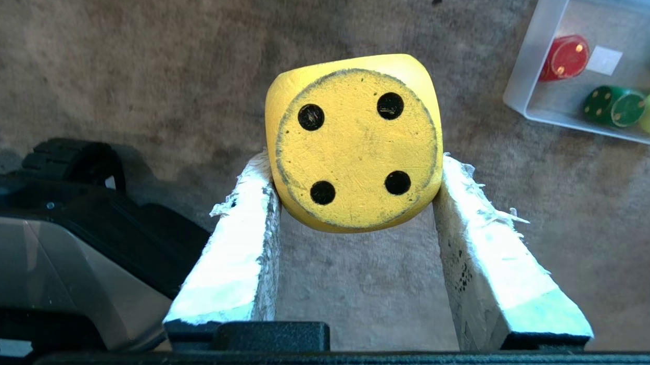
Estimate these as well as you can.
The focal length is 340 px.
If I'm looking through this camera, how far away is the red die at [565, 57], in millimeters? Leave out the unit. 404
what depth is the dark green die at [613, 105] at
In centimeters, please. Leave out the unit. 42.4
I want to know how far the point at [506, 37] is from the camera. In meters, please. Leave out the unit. 0.447
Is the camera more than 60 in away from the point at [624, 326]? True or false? false
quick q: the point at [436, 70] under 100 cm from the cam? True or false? true
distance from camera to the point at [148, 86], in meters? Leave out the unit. 0.475
